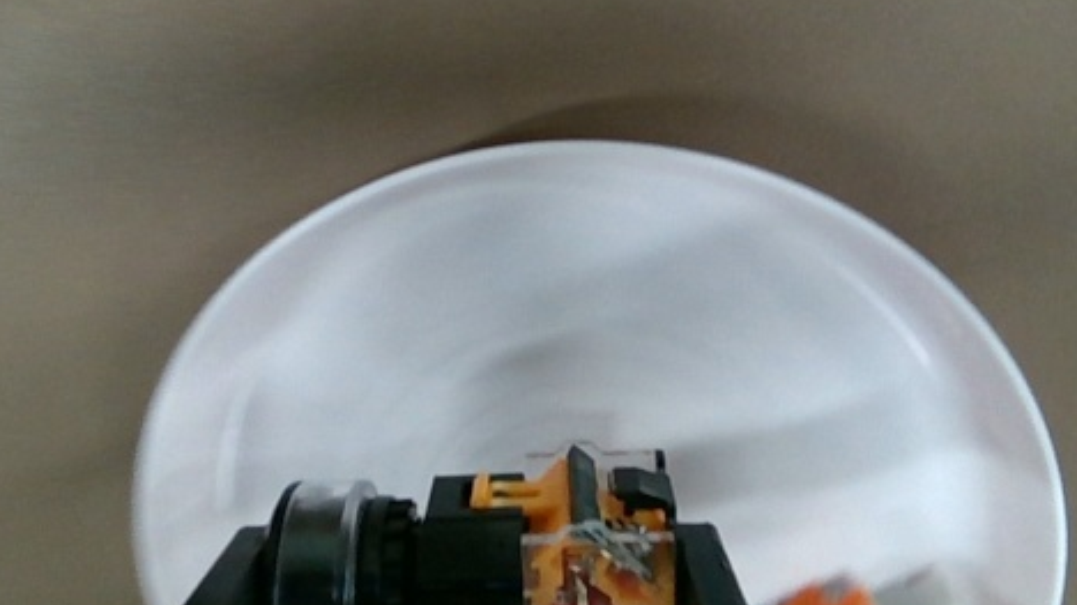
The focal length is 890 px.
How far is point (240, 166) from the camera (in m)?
0.178
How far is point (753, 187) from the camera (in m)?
0.160
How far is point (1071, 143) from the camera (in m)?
0.164
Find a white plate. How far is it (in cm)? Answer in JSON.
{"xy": [500, 304], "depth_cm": 17.9}
